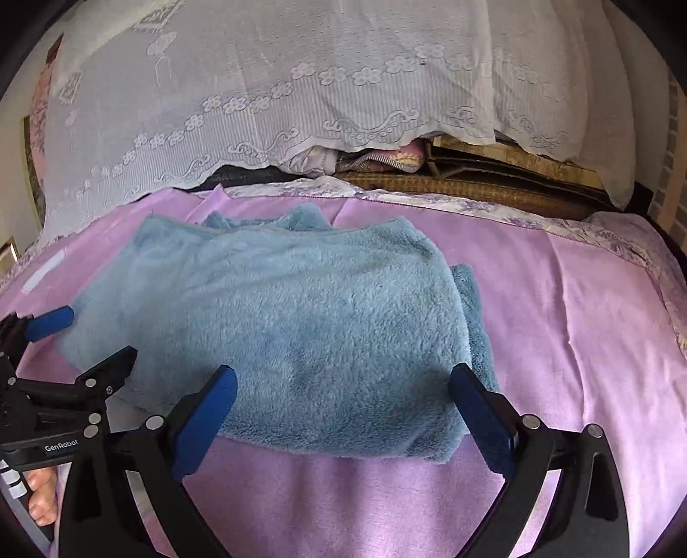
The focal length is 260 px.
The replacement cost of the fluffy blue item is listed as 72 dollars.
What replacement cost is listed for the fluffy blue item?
72 dollars
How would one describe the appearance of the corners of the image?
Dark and rounded off
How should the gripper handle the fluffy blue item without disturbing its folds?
Grip all layers gently and lift slowly
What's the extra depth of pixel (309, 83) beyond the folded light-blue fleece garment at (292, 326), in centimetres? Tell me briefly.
22.5 cm, approximately.
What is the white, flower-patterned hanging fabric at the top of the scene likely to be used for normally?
Covering or screening things
